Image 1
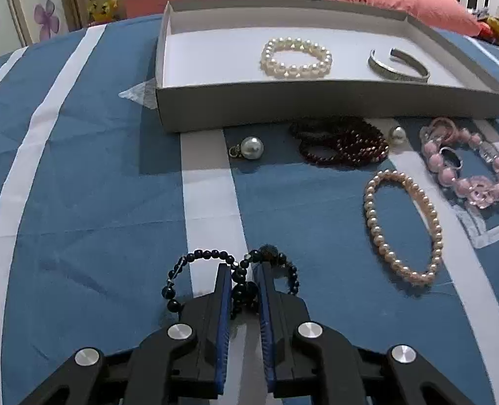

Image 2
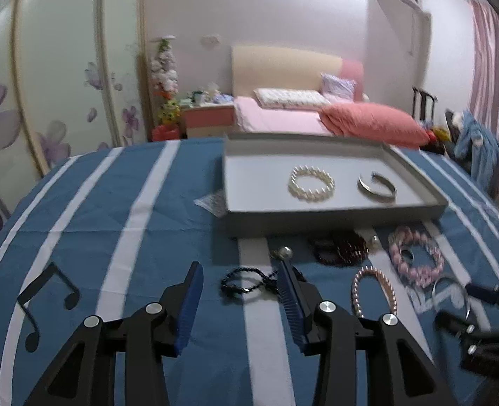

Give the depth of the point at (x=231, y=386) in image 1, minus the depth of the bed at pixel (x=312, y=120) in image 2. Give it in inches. -55.0 in
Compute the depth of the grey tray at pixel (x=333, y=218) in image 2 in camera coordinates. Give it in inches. Around 8.0 in
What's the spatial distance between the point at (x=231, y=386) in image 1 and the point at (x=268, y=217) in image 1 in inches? Around 3.2 in
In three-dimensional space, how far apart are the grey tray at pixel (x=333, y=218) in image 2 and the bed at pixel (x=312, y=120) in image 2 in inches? Around 58.7 in
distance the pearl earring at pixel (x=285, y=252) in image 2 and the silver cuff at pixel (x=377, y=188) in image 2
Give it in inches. Around 8.2 in
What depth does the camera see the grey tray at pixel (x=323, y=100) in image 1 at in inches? Around 7.2 in
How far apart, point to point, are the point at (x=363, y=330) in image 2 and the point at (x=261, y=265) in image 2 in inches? Around 5.0 in
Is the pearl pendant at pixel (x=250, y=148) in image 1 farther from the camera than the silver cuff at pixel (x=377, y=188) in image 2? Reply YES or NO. NO
